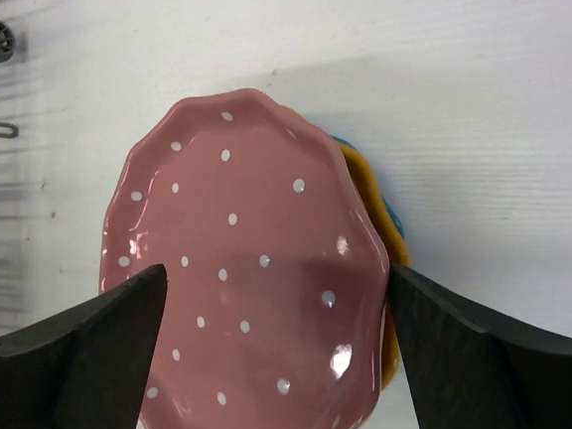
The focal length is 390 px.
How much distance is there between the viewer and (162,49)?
0.899 feet

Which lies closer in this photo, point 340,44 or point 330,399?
point 330,399

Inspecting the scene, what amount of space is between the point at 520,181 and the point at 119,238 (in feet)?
0.714

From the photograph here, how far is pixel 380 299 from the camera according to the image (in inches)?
5.71

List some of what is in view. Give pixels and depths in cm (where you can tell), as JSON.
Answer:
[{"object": "orange plate", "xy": [378, 223]}, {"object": "pink plate", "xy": [245, 262], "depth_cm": 18.5}]

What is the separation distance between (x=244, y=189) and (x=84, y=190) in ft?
0.601

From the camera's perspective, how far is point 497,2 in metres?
0.201

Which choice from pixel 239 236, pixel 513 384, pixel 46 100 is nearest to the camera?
pixel 513 384

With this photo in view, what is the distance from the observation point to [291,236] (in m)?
0.172

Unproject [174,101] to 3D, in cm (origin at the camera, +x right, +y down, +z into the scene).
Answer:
(-7.8, -7.9, 27.1)

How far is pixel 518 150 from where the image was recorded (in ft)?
0.655

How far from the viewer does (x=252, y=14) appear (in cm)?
24.9

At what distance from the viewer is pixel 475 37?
0.205m

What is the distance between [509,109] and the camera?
201 millimetres

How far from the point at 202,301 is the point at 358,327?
8.4 centimetres

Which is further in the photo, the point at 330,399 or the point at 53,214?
the point at 53,214

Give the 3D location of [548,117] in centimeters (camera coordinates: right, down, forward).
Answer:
(13.1, -4.8, 19.5)

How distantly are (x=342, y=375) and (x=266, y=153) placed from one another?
10.1cm
